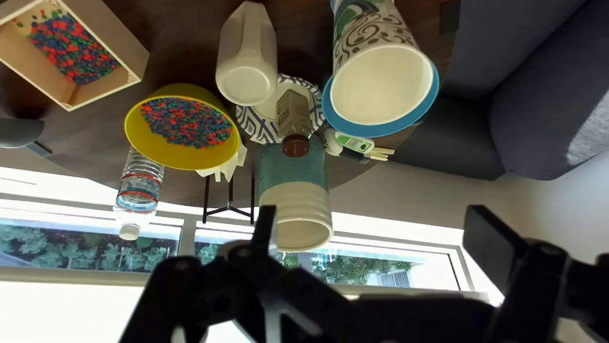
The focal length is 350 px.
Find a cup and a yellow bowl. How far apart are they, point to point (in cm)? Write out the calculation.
Cup: at (292, 186), depth ≈ 57.4 cm
Yellow bowl: at (181, 157), depth ≈ 62.5 cm
Difference across the image ≈ 20.8 cm
Depth difference = 62.5 − 57.4 = 5.1 cm
Total distance = √(difference across the image² + depth difference²) = √(20.8² + 5.1²) = 21.4 cm
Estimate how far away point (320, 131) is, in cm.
65.4
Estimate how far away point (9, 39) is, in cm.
44.0
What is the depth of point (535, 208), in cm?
156.1
